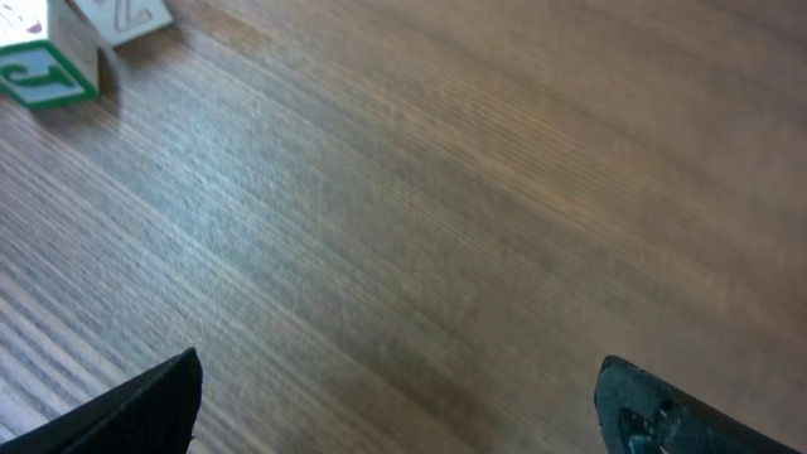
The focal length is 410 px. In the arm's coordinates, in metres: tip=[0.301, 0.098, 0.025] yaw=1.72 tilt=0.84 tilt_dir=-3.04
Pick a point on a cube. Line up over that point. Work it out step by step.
Cube: pixel (48, 44)
Going straight down, the gripper lands at: (393, 383)
Error right in the image: about -0.129 m
Error up in the image: about 0.112 m
Image right, in the arm's axes = (cos(yaw), sin(yaw)) = (cos(1.72), sin(1.72)) = (-0.149, 0.989)
Image up, in the arm's axes = (-sin(yaw), cos(yaw)) = (-0.989, -0.149)
Move = error right * image right + error up * image up = -0.129 * (-0.149, 0.989) + 0.112 * (-0.989, -0.149) = (-0.092, -0.144) m
Goal = tip + move = (0.301, 0.098) + (-0.092, -0.144) = (0.209, -0.046) m
Distance to move = sqrt((-0.092)^2 + (-0.144)^2) = 0.171 m
Lined up before moving (within 0.02 m)? 0.171 >= 0.02, so no
